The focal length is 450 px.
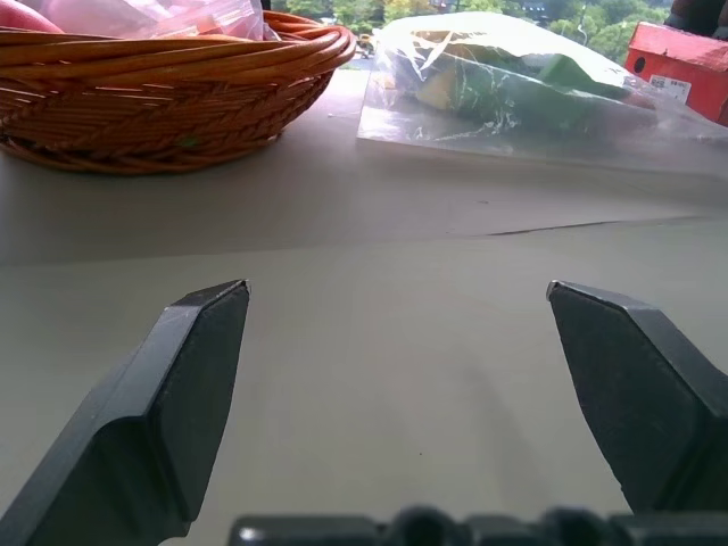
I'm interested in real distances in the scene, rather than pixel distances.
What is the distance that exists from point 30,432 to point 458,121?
1.033 feet

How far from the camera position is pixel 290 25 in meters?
0.33

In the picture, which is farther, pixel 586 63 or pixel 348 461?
pixel 586 63

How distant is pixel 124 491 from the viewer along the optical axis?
0.06 meters

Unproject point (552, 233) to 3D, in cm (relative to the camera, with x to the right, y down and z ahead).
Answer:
(10.4, -2.0, 25.0)

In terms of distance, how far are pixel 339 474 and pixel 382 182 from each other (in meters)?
0.19

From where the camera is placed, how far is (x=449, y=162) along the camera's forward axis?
0.32 meters

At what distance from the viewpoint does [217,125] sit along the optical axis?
236 millimetres

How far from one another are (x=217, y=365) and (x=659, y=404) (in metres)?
0.07

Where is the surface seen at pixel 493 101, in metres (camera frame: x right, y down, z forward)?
(0.096, -0.126, 0.336)

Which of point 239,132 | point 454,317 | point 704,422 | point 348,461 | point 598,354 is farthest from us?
point 239,132

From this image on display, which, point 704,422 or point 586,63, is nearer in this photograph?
point 704,422

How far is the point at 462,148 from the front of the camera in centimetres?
33.3

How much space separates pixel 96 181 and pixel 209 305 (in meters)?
0.19

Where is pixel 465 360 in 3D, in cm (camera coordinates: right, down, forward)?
(3.7, 3.3, 16.7)

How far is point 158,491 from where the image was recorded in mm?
66

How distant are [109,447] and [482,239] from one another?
0.683 feet

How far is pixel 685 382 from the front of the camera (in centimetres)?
6.5

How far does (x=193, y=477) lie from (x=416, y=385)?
96 millimetres

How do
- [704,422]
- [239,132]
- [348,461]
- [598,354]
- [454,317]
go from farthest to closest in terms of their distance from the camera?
[239,132], [454,317], [348,461], [598,354], [704,422]

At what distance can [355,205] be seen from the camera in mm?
254

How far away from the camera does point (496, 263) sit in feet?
0.72
